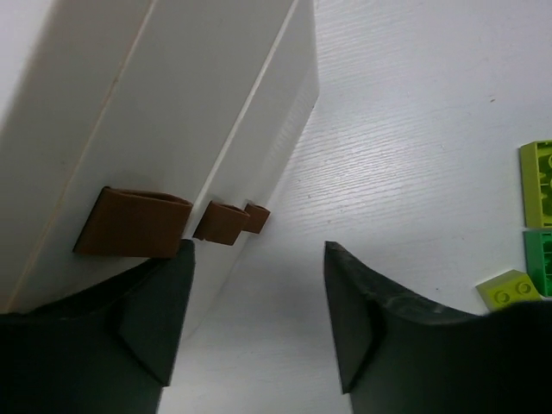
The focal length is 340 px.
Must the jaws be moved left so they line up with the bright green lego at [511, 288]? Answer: No
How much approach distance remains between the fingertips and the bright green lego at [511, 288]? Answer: Approximately 3.2 centimetres.
